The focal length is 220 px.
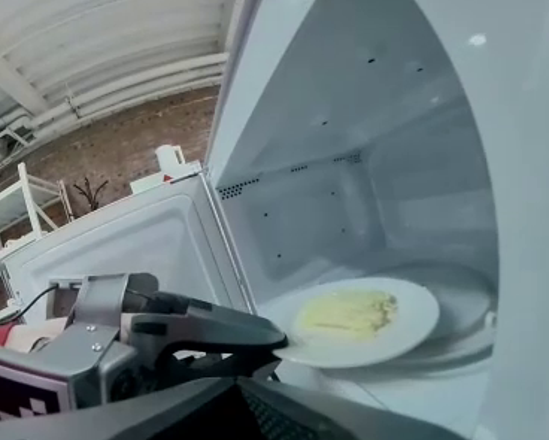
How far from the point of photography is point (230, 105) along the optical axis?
0.427ft

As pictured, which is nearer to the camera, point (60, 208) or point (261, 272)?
point (261, 272)

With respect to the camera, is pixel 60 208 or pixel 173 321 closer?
pixel 173 321

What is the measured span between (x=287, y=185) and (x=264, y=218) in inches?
2.27

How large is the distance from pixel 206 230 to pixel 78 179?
2210mm

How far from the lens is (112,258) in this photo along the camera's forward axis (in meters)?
0.25

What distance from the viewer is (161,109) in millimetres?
1980

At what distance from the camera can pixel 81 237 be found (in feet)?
0.77

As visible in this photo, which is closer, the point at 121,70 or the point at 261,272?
the point at 261,272

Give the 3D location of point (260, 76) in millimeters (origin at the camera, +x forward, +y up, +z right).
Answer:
(92, 61, -5)

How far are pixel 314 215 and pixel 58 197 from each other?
7.439 feet

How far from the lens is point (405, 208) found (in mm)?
332

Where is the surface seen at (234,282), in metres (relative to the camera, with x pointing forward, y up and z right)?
(0.292, -0.084, -0.053)

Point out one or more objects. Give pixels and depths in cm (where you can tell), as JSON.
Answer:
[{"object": "brick wall", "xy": [132, 143], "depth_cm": 185.0}, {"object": "plate", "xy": [415, 321]}]

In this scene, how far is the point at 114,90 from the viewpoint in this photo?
4.953ft

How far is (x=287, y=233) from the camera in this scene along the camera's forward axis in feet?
1.08

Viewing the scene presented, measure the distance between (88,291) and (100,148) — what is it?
7.693ft

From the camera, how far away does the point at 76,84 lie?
5.067ft
